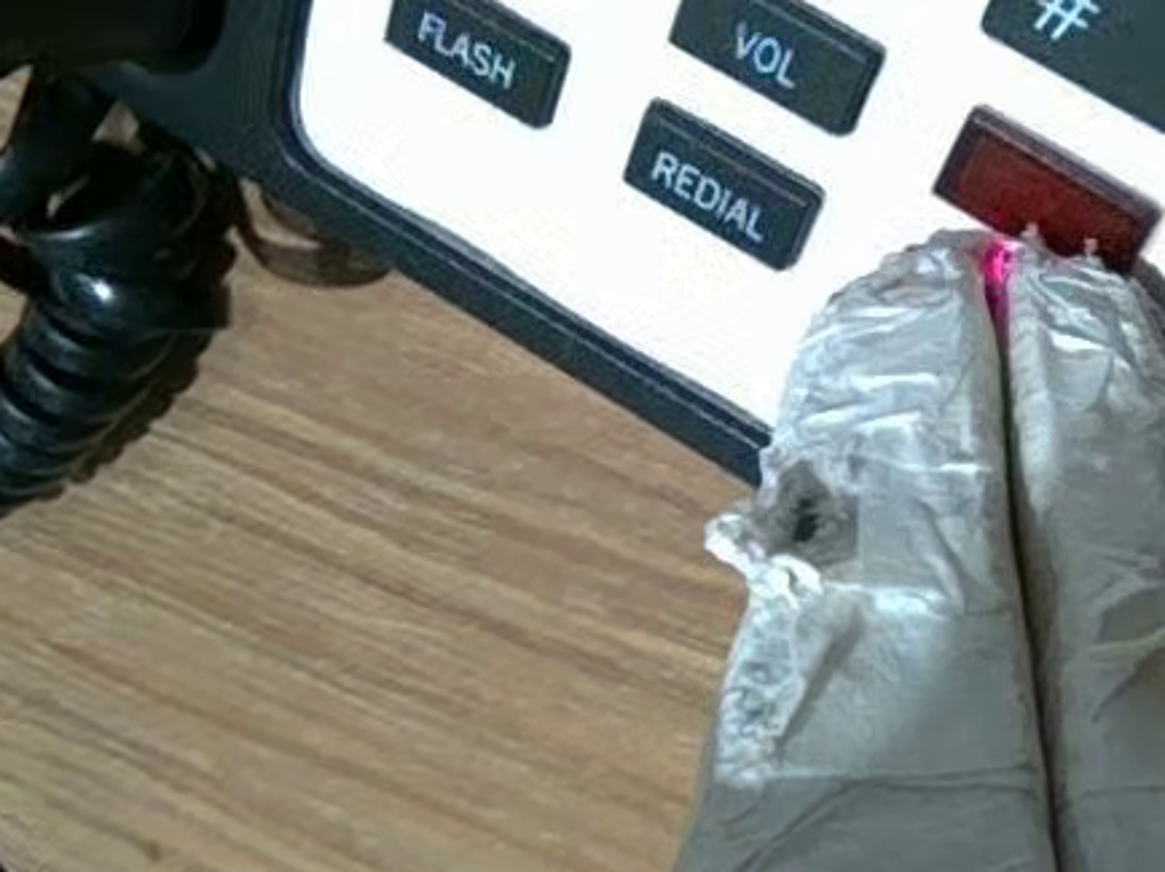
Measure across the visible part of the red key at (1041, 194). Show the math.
Actual size ~ 1.5 cm
Edges: (952, 150), (1144, 246)
Size in pixels = sqrt((1144 - 952)**2 + (246 - 150)**2) = 215 px
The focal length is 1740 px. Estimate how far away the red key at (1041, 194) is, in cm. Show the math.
Distance = focal length * actual size / size in pixels = 1740 * 1.5 / 215 = 12.1 cm
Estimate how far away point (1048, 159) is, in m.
0.122
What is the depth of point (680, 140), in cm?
13.1
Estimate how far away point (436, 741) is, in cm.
20.9
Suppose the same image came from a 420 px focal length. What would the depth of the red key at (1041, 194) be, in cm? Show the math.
Distance = focal length * actual size / size in pixels = 420 * 1.5 / 215 = 2.9 cm
